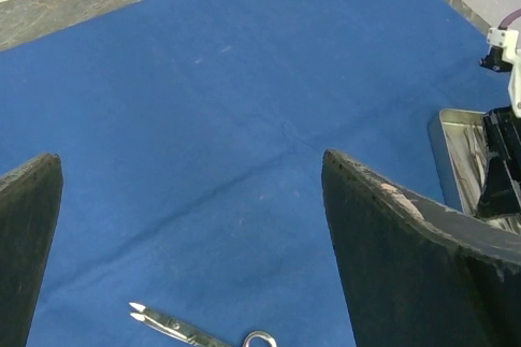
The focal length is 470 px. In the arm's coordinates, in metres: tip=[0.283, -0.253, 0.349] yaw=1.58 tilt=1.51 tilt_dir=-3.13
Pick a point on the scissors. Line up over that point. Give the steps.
Scissors: pixel (164, 323)
Going straight down, the gripper lands at: (165, 341)
Offset right in the picture: about -0.001 m
Offset up in the picture: about 0.015 m
Picture right, in the arm's axes = (cos(yaw), sin(yaw)) = (cos(1.58), sin(1.58)) = (-0.009, 1.000)
Picture up, in the arm's axes = (-sin(yaw), cos(yaw)) = (-1.000, -0.009)
Move = offset right * picture right + offset up * picture up = -0.001 * (-0.009, 1.000) + 0.015 * (-1.000, -0.009) = (-0.015, -0.001) m
New position = tip + move = (0.283, -0.253) + (-0.015, -0.001) = (0.268, -0.254) m
Distance to move = sqrt((-0.015)^2 + (-0.001)^2) = 0.015 m
Already lined up (within 0.02 m)? 0.015 < 0.02, so yes
